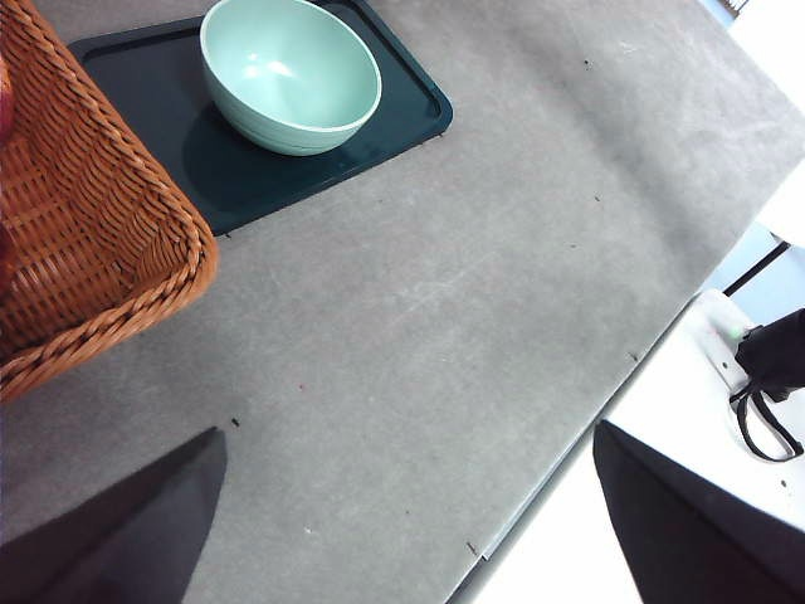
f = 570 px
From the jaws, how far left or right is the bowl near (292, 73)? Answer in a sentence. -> The left-right offset of the bowl near (292, 73) with respect to the end effector is 0.093 metres left.
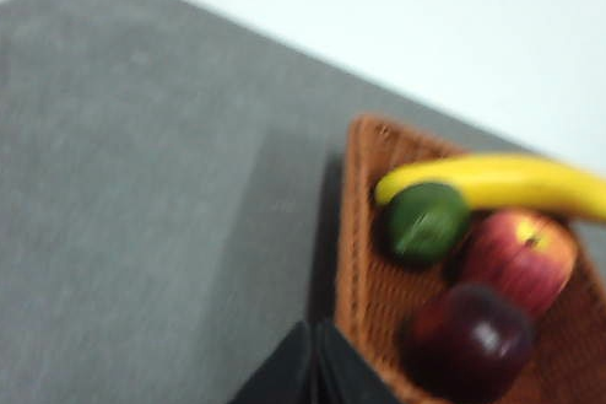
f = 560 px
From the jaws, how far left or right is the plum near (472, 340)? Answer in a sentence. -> The left-right offset of the plum near (472, 340) with respect to the end effector is 0.080 metres right.
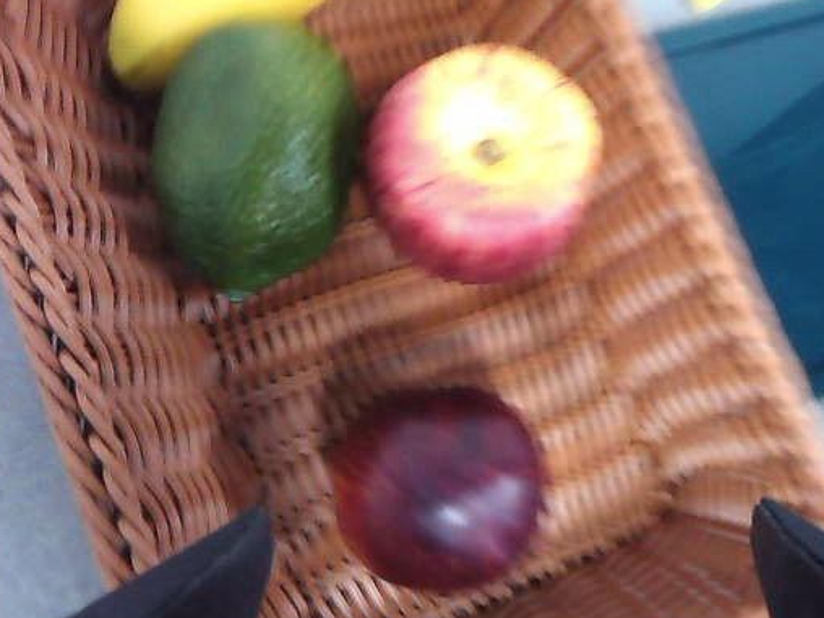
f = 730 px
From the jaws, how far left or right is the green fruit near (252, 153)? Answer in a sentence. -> The left-right offset of the green fruit near (252, 153) with respect to the end effector is 0.074 metres left.
